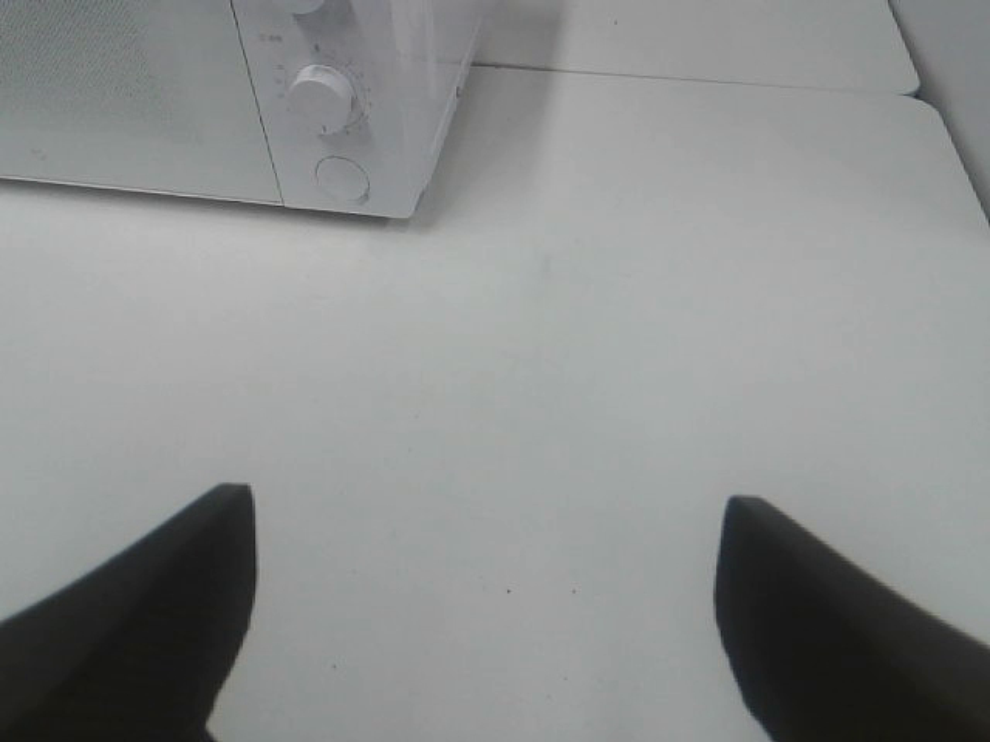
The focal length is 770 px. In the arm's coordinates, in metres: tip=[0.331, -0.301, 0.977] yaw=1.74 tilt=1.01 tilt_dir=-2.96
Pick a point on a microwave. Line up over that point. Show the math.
Microwave: pixel (297, 104)
Spot straight below the gripper: below the picture
Gap right in the picture ≈ -0.111 m
Gap up in the picture ≈ 0.342 m
Picture right, in the arm's axes = (cos(yaw), sin(yaw)) = (cos(1.74), sin(1.74)) = (-0.168, 0.986)
Picture up, in the arm's axes = (-sin(yaw), cos(yaw)) = (-0.986, -0.168)
Move = gap right × picture right + gap up × picture up = -0.111 × (-0.168, 0.986) + 0.342 × (-0.986, -0.168) = (-0.319, -0.167) m
Goal = tip + move = (0.331, -0.301) + (-0.319, -0.167) = (0.012, -0.468) m
Distance to move = √((-0.319)² + (-0.167)²) = 0.360 m
Lined up to begin with (within 0.02 m)? 0.360 ≥ 0.02, so no
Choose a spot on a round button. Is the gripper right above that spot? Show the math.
Round button: pixel (345, 181)
Spot straight below the gripper: below the picture
Gap right in the picture ≈ -0.094 m
Gap up in the picture ≈ 0.348 m
Picture right, in the arm's axes = (cos(yaw), sin(yaw)) = (cos(1.74), sin(1.74)) = (-0.168, 0.986)
Picture up, in the arm's axes = (-sin(yaw), cos(yaw)) = (-0.986, -0.168)
Move = gap right × picture right + gap up × picture up = -0.094 × (-0.168, 0.986) + 0.348 × (-0.986, -0.168) = (-0.327, -0.151) m
Goal = tip + move = (0.331, -0.301) + (-0.327, -0.151) = (0.004, -0.452) m
Distance to move = √((-0.327)² + (-0.151)²) = 0.360 m
Lined up (within 0.02 m)? 0.360 ≥ 0.02, so no
